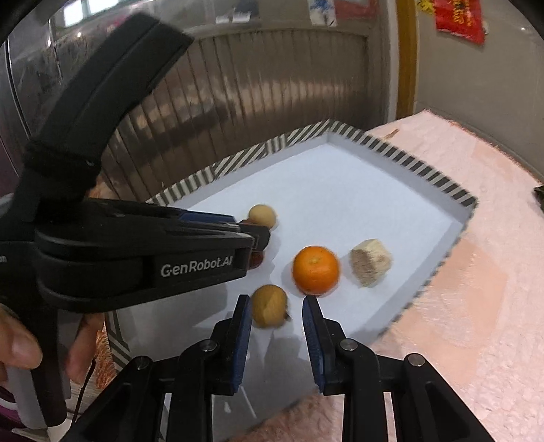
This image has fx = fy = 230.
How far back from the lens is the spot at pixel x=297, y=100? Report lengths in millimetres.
411 mm.

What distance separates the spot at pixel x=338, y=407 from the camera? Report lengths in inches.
3.8 in.

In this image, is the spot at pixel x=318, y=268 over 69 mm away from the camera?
Yes.

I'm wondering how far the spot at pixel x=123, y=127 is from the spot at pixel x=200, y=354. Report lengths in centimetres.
31.9 cm.

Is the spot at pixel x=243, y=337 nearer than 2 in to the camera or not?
No.

